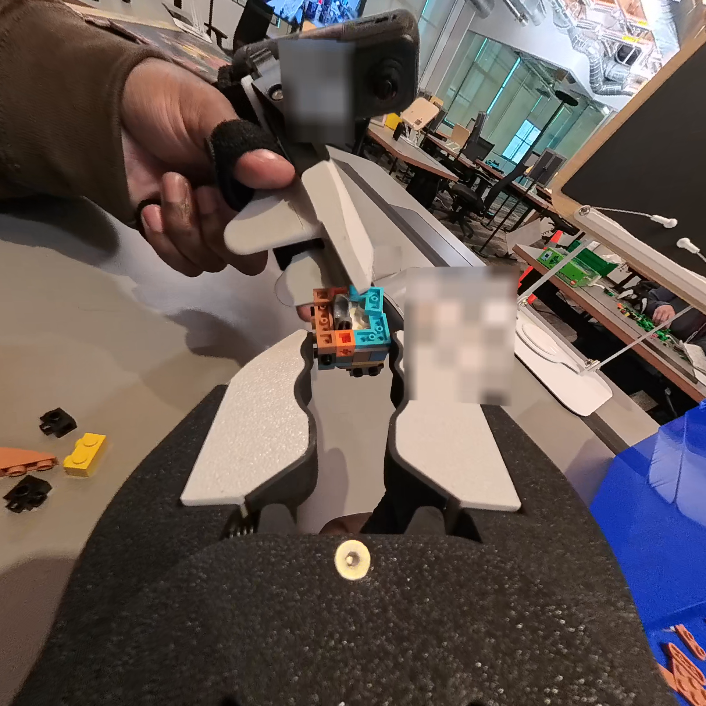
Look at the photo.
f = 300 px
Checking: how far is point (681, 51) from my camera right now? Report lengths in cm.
Approximately 35.8 cm.
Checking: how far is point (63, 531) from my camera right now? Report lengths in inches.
4.7 in or so.
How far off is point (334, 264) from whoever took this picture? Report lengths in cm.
Maybe 18.5 cm.
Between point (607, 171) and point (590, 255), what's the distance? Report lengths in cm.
159.8 cm or so.
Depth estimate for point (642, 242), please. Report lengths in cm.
Its depth is about 36.7 cm.
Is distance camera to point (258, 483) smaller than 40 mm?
no
